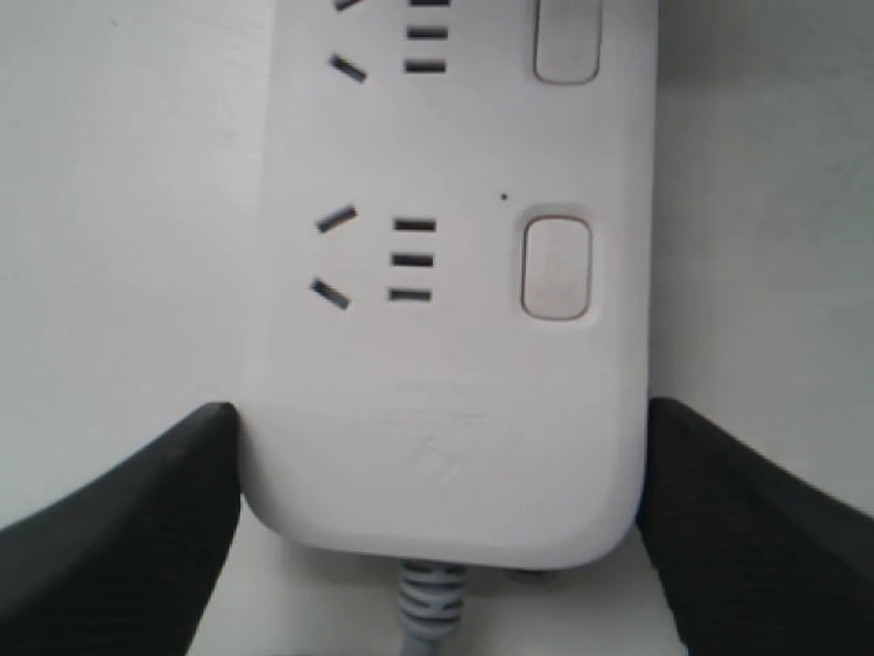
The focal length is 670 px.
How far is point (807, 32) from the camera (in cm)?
14.2
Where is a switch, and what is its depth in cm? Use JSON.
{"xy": [568, 23], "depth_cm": 12.0}
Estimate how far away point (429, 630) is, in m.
0.116
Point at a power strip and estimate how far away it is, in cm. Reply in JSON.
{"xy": [444, 409], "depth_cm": 11.1}
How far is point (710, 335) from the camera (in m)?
0.136
